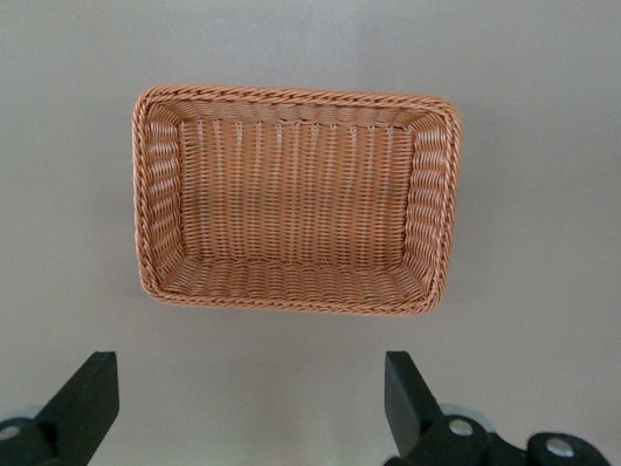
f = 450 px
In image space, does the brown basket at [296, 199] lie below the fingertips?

No

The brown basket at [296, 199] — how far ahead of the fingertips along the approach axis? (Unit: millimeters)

About 381 mm

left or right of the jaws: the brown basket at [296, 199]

Right

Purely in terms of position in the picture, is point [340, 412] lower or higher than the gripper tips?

Lower

